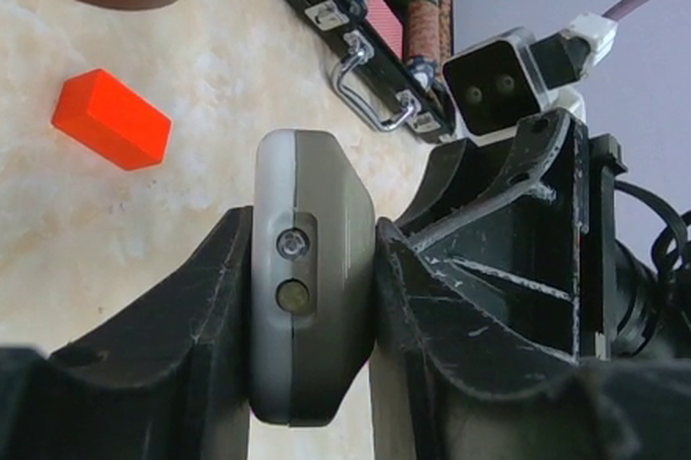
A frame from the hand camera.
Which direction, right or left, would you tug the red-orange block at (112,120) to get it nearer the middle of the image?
Right

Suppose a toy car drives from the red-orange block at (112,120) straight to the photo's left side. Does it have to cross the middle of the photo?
No

